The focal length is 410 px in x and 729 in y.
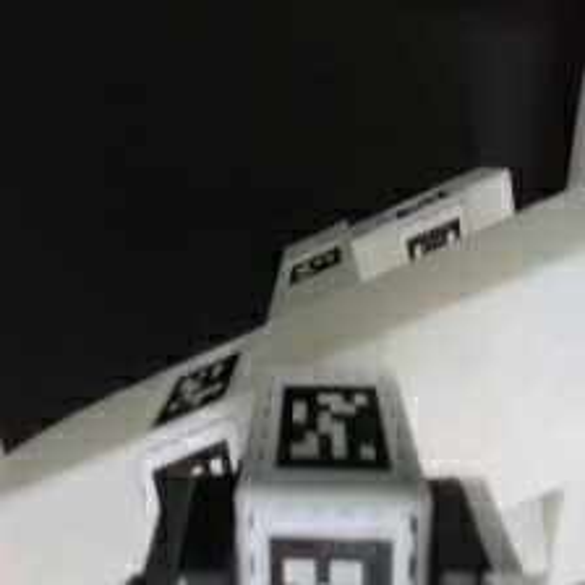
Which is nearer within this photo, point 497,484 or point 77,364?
point 497,484

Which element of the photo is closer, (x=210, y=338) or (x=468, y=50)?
(x=468, y=50)

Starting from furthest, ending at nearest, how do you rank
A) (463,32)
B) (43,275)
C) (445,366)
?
(43,275) > (463,32) > (445,366)

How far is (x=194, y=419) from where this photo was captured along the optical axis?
3.96 inches

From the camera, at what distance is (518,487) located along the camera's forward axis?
0.10m

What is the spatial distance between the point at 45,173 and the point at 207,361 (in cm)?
12.6

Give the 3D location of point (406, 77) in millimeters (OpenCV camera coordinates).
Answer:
(48, -52, 181)

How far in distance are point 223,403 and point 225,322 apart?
10.3 cm

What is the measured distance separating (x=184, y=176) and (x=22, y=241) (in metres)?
0.08

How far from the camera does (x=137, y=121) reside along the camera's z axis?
7.48 inches

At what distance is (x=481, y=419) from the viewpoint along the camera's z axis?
0.324ft

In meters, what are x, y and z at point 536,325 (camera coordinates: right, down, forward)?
(0.055, 0.005, 0.095)

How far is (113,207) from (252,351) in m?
0.11

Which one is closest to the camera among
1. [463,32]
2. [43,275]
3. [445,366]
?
[445,366]

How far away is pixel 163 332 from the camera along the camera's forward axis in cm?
20.4

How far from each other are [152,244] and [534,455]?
0.536ft

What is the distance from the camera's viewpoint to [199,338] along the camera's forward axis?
8.01 inches

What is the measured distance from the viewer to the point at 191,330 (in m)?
0.20

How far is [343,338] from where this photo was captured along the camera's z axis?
4.12 inches

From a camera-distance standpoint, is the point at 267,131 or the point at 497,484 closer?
the point at 497,484

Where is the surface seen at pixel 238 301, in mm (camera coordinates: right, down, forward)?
(-28, 4, 200)

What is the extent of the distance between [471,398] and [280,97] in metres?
0.12

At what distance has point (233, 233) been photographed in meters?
0.20
